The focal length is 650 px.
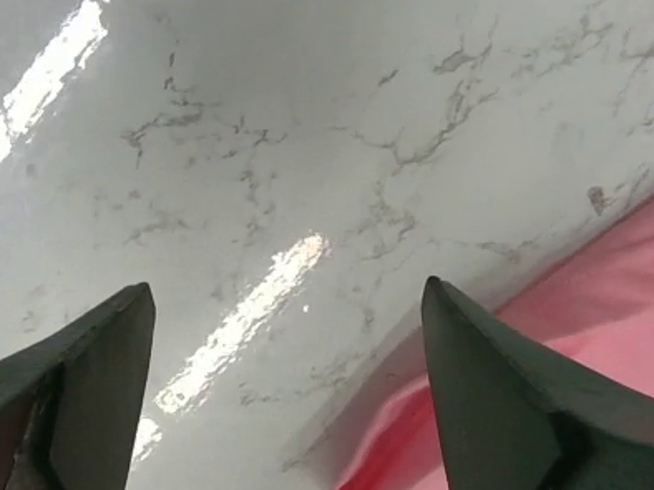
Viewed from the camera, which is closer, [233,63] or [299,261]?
[233,63]

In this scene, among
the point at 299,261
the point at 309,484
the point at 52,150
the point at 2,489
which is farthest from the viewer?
the point at 309,484

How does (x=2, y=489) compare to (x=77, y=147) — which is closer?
(x=2, y=489)

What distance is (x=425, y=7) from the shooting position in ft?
0.63

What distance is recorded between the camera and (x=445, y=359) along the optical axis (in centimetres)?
12.9

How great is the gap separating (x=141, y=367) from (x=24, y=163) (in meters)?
0.08

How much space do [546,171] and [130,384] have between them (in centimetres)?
15.3

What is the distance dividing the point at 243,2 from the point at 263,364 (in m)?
0.11

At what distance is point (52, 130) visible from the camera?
178 millimetres

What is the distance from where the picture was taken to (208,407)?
8.51 inches

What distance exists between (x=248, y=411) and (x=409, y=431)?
54 millimetres

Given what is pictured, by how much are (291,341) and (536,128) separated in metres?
0.11

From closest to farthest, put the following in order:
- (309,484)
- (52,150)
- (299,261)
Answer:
(52,150)
(299,261)
(309,484)

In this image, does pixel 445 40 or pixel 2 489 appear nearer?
pixel 2 489

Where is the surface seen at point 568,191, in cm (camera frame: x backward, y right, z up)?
(-22.3, 8.1, 1.8)

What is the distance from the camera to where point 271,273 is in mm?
207

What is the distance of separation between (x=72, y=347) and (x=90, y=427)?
0.043 feet

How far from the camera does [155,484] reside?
0.22 metres

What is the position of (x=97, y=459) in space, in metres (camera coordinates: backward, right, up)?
(-0.105, -0.038, -0.035)

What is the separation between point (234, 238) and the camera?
20.0 centimetres

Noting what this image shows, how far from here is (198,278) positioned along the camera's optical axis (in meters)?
0.20

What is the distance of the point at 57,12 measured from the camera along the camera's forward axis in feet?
0.56

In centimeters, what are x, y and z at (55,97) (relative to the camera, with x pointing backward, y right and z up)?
(-17.6, -7.6, 4.1)
